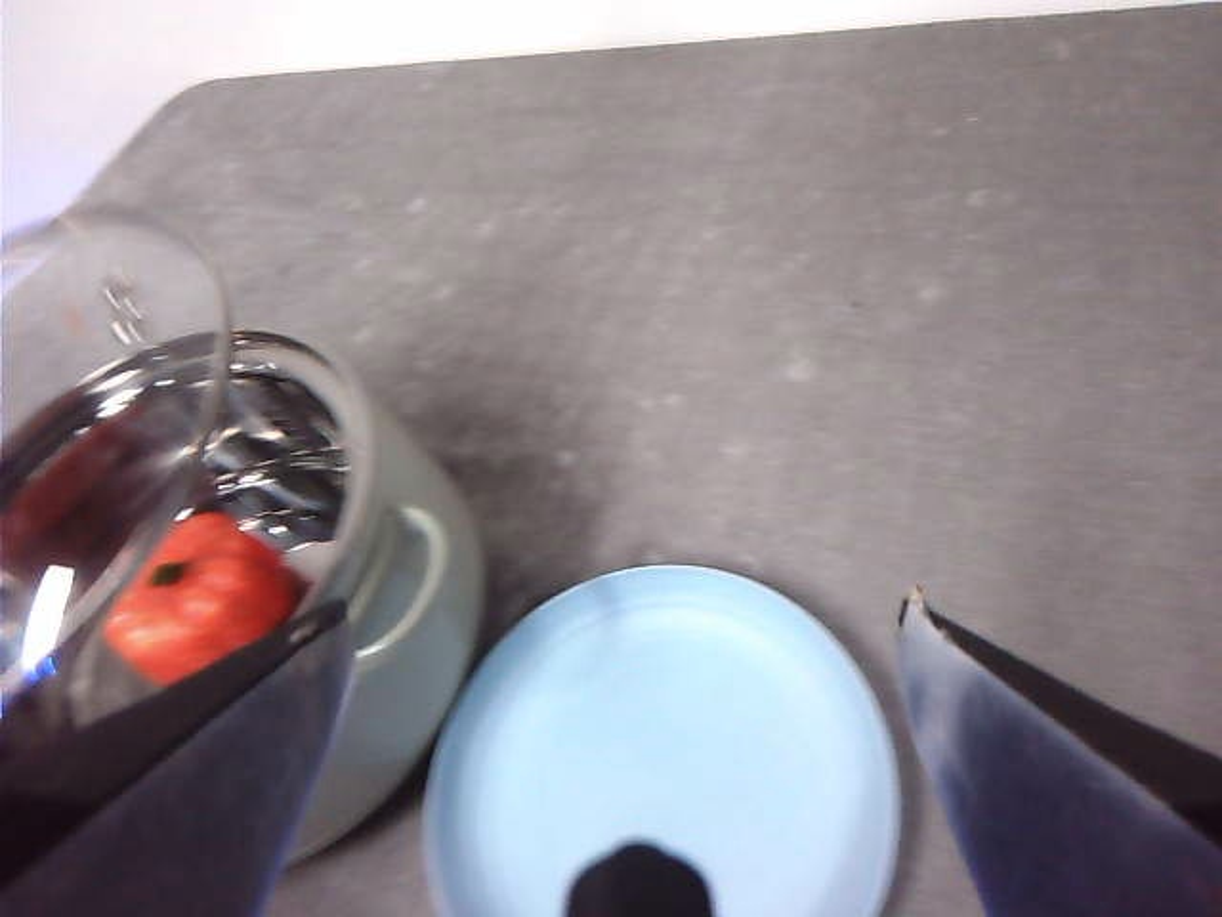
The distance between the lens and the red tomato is thirty-eight centimetres.
